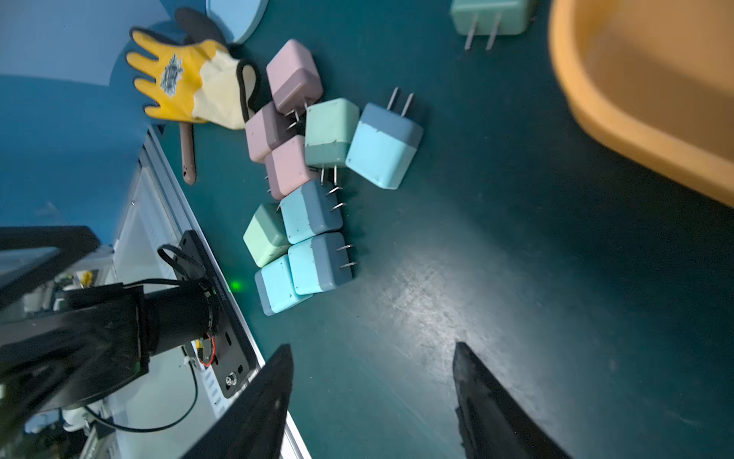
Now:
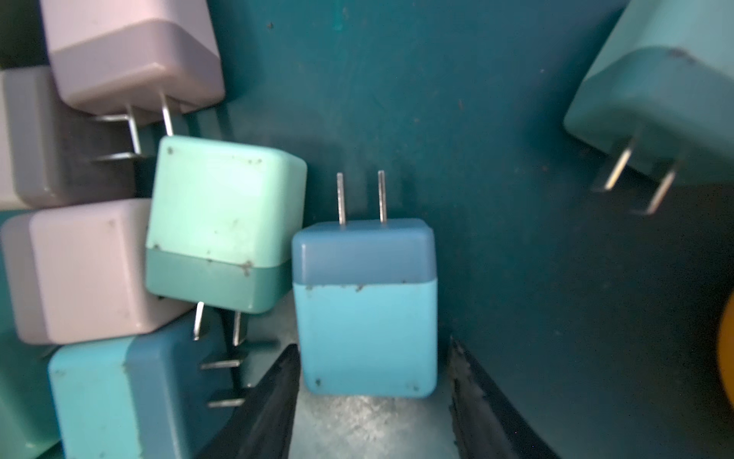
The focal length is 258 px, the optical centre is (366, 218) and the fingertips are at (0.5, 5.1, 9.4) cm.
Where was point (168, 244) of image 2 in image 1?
[311, 143]
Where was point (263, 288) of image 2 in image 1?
[341, 150]
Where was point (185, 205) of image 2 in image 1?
[314, 127]
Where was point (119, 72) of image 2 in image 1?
[290, 92]
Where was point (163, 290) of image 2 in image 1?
[310, 161]
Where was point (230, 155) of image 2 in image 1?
[326, 104]
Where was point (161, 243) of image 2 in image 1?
[309, 143]
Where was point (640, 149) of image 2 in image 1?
[480, 25]
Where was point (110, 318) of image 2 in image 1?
[295, 176]
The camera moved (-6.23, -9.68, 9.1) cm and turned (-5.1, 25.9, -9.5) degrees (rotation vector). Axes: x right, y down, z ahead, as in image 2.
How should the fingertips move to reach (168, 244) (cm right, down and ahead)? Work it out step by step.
Match in image 1: (311, 143)
Lens distortion: small, but non-square pixels can throw off triangulation
Depth ~ 7.7 cm
Right of the camera = (x - centre x) * depth / focal length = (168 - 366) * 7.7 / 258 = -5.9 cm
Down from the camera = (y - centre y) * depth / focal length = (244 - 218) * 7.7 / 258 = 0.8 cm
Offset = (right, down, depth) - fingertips = (-5.9, 0.8, 7.7) - (0.5, 5.1, 9.4) = (-6.4, -4.3, -1.7) cm
Between the fingers? no
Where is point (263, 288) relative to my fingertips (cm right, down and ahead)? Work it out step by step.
Match in image 1: (341, 150)
Lens distortion: small, but non-square pixels can throw off triangulation
Depth ~ 7.8 cm
Right of the camera = (x - centre x) * depth / focal length = (263 - 366) * 7.8 / 258 = -3.1 cm
Down from the camera = (y - centre y) * depth / focal length = (288 - 218) * 7.8 / 258 = 2.1 cm
Offset = (right, down, depth) - fingertips = (-3.1, 2.1, 7.8) - (0.5, 5.1, 9.4) = (-3.6, -3.0, -1.6) cm
Between the fingers? no
